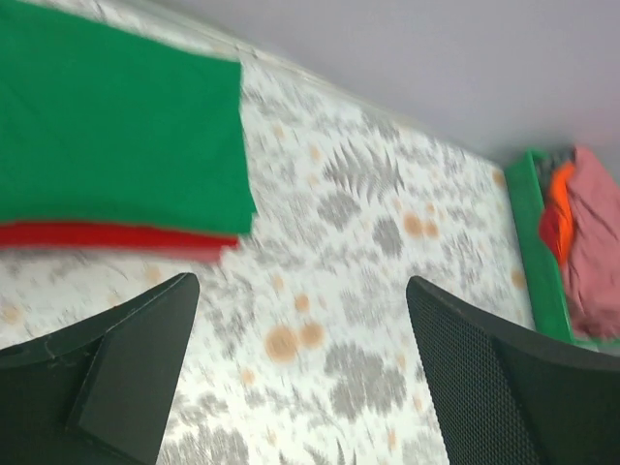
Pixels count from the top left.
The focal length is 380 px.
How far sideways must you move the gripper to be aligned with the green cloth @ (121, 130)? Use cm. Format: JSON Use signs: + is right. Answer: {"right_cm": -15.8}
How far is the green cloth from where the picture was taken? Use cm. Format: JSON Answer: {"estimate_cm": 32.9}
